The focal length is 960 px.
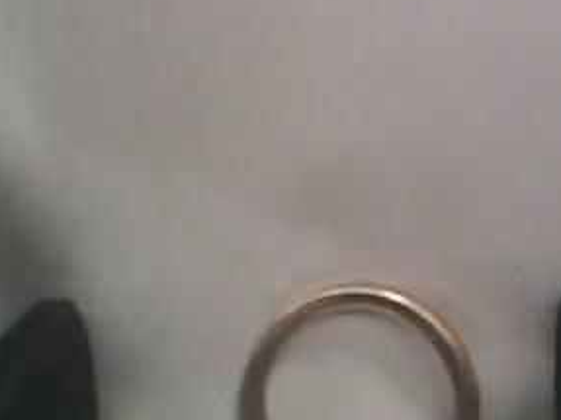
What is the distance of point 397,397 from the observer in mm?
131

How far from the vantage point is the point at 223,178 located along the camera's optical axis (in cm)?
12.7

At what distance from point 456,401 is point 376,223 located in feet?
0.086

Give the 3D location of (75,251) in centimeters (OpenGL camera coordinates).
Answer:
(-2.7, -0.5, -12.9)

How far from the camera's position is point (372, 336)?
130 mm

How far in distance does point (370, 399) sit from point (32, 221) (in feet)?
0.166

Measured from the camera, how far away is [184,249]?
129mm

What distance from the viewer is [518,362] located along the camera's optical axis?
13.1cm

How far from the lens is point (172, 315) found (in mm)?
130

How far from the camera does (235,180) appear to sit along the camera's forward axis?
127 millimetres

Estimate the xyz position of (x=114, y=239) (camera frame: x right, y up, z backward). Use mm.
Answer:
(-22, -4, -128)

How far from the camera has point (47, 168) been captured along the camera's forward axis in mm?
127

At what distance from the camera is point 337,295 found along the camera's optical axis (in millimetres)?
128

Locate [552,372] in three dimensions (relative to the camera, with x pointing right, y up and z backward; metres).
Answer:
(0.036, -0.021, -0.131)
